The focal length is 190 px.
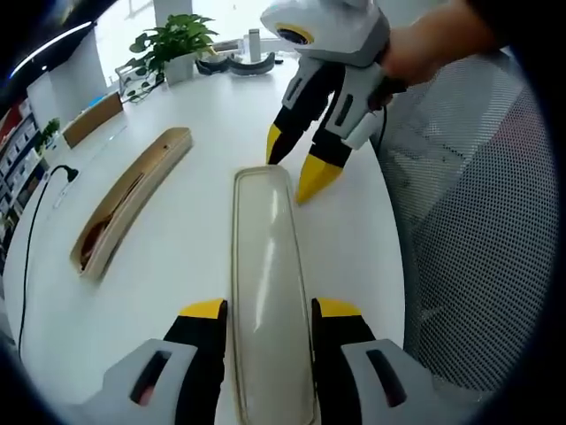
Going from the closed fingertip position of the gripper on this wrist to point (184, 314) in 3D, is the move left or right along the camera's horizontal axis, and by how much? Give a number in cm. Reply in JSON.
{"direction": "left", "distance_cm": 4.6}

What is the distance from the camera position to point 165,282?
0.413ft

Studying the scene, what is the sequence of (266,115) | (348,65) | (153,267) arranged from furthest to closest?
(266,115)
(153,267)
(348,65)

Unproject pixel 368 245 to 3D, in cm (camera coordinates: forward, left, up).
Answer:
(14.8, -7.9, -2.8)

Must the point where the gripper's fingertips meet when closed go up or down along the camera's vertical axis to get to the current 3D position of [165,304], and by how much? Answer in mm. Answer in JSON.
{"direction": "down", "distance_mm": 20}

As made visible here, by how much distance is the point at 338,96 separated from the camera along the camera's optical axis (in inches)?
4.74

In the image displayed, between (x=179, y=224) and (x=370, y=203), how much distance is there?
0.191 m

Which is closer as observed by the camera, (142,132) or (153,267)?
(153,267)

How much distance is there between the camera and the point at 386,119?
239 mm

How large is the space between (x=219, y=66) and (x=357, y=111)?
2.665ft

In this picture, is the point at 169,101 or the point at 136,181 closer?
the point at 136,181

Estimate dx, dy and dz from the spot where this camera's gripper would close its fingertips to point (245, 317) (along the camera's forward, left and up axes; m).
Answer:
(-0.014, 0.019, -0.018)

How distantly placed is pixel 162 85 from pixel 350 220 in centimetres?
102.1

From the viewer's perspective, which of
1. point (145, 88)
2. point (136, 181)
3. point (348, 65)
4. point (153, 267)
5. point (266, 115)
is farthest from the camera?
point (145, 88)

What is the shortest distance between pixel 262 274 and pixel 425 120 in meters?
0.267

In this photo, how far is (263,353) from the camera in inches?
3.72

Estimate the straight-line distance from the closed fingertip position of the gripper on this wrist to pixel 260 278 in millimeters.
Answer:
11

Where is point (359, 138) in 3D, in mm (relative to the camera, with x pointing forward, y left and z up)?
(115, -58, 53)

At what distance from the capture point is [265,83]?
438 millimetres

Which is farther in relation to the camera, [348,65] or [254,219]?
[254,219]

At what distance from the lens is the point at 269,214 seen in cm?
16.3

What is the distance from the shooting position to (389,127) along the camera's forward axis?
0.773 ft

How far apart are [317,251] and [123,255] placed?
0.186 metres

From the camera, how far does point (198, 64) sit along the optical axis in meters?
0.561

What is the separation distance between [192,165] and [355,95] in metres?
0.195

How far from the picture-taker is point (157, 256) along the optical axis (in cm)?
13.9

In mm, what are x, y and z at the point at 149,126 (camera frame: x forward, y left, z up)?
(307, 282, 193)
